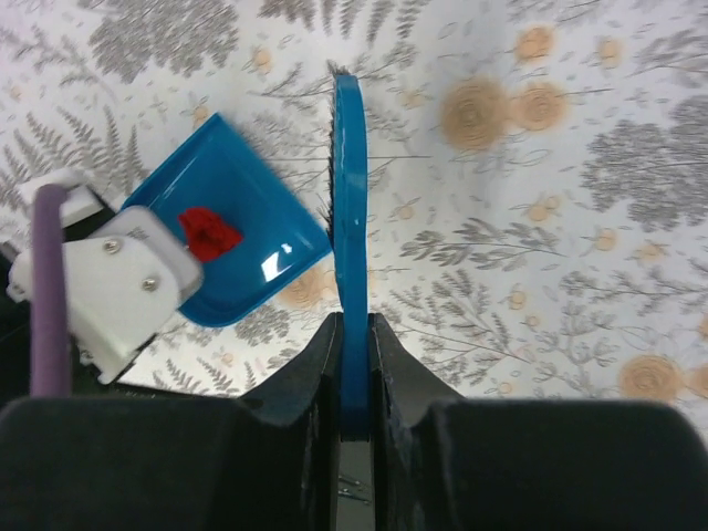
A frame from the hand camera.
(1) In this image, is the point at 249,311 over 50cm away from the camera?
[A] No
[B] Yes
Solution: A
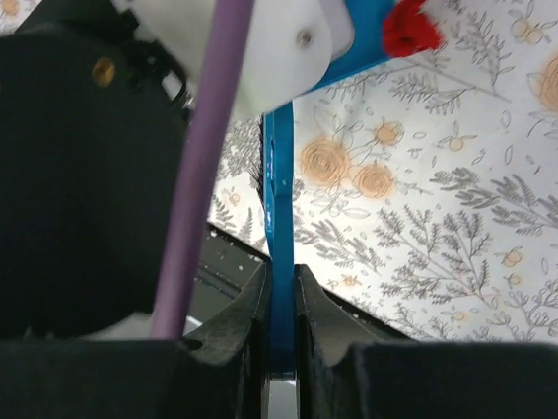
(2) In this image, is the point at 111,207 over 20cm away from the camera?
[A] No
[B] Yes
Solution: A
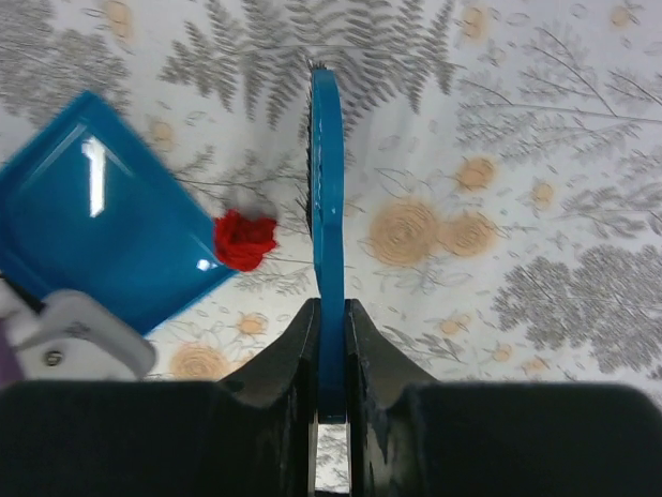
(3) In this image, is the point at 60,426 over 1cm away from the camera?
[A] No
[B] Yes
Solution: B
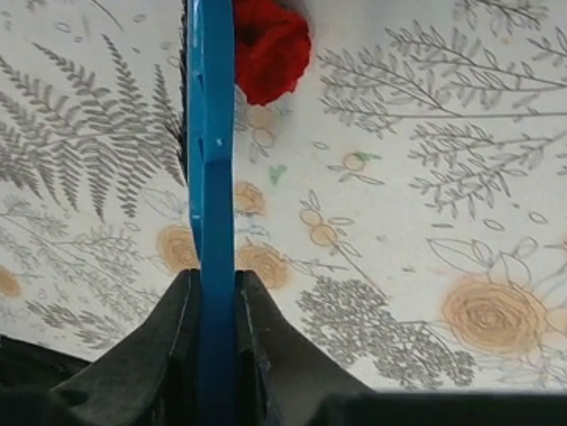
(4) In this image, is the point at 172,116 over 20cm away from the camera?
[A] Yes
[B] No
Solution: A
